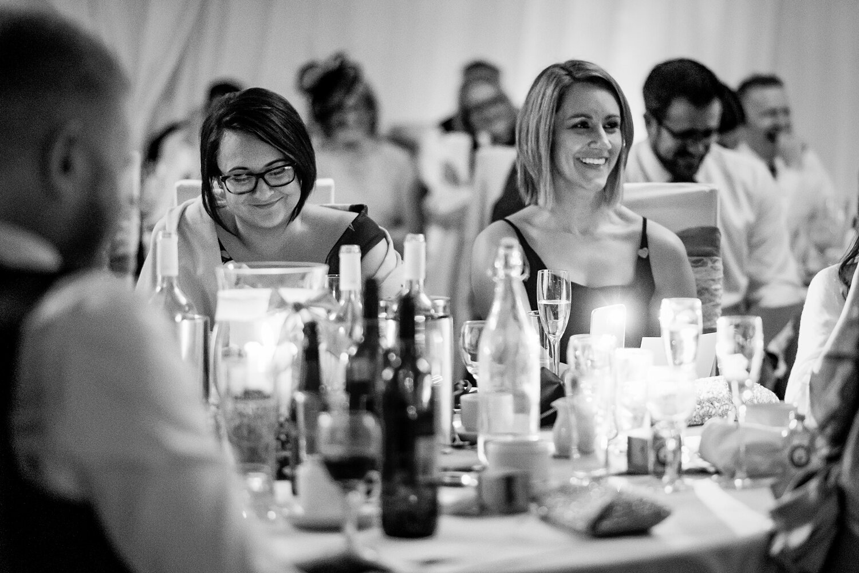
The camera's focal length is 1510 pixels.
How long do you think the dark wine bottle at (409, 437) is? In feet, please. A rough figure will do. ~1 ft
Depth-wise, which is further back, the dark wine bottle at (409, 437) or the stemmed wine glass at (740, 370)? the stemmed wine glass
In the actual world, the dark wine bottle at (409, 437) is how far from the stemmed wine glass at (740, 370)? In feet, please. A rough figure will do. ~2 ft
